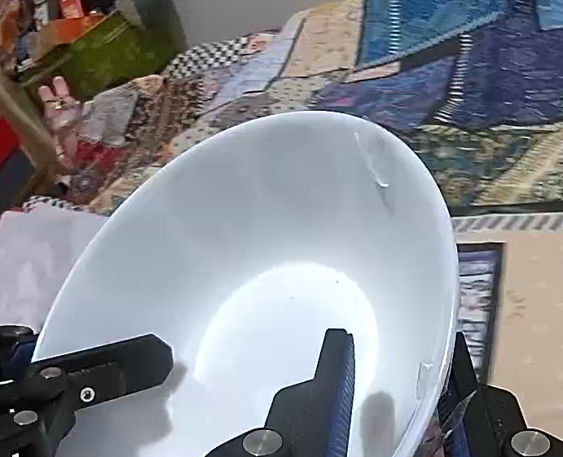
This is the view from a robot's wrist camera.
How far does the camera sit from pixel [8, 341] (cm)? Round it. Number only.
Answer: 16
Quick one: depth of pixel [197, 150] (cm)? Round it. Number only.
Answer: 18
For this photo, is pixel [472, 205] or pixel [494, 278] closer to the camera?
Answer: pixel [494, 278]
